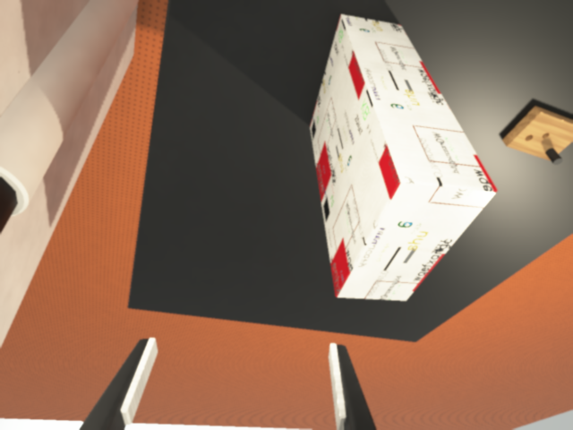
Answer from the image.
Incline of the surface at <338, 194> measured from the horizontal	90°
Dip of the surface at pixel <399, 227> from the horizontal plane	0°
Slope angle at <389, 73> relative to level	90°
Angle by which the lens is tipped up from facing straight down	49°
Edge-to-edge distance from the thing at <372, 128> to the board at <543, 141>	14.9 cm
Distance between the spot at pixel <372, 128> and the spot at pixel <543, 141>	27.1 cm
